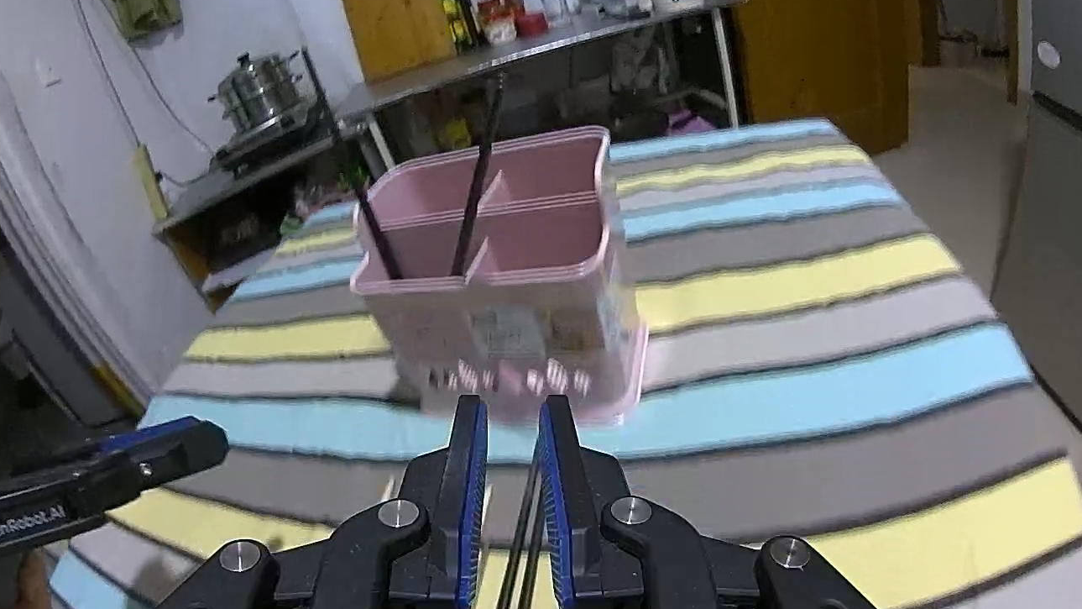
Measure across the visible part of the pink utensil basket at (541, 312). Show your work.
True size ≈ 17.0 cm
Edges: (467, 149), (521, 421)
Size in the image = √((521 − 467)² + (421 − 149)²) = 277 px
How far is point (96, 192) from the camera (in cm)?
105.4
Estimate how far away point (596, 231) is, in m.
0.261
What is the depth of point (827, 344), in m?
0.266
